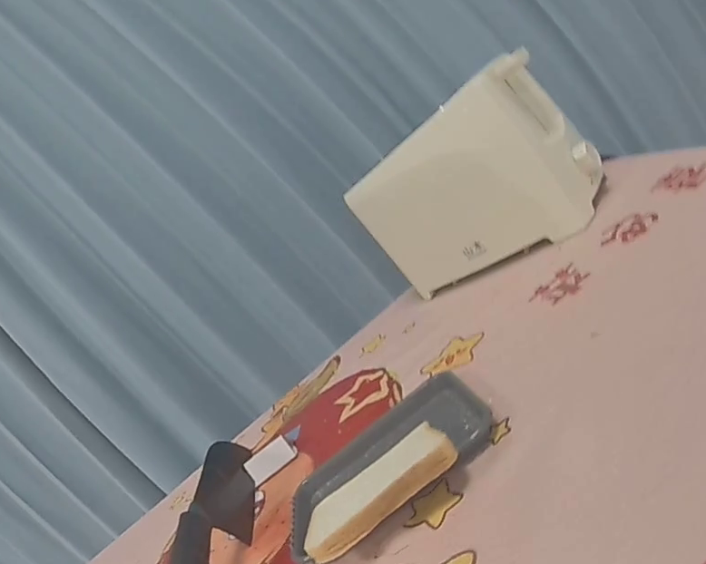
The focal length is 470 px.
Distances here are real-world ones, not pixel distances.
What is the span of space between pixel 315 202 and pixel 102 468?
37.16 inches

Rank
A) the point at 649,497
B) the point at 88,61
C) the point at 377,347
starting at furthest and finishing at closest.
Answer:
1. the point at 88,61
2. the point at 377,347
3. the point at 649,497

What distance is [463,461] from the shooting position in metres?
0.260

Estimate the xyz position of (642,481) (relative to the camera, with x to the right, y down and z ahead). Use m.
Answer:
(0.119, 0.072, 0.166)

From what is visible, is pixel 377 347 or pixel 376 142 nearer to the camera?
pixel 377 347

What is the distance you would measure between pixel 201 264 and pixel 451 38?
0.826m

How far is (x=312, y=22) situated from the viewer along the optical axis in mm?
1115

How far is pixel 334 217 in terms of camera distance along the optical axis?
116.2 cm

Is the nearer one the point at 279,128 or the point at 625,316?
the point at 625,316

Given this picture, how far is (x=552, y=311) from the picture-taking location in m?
0.338

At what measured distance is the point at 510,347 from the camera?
13.37 inches

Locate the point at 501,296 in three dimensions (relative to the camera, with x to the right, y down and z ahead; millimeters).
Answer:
(133, 10, 430)

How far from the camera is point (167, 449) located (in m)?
1.184

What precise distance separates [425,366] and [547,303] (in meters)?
0.121

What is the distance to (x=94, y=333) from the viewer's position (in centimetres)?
112.8

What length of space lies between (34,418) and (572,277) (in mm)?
1371

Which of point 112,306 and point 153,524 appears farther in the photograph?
point 112,306

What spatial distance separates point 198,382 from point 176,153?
0.584 meters

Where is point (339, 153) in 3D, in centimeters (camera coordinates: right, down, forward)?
(-2.6, -30.7, 115.1)

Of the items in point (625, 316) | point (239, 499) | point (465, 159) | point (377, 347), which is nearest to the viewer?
point (625, 316)

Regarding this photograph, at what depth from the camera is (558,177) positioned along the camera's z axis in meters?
0.418

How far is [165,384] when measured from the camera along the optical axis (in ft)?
3.812

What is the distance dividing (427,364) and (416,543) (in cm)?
20.8
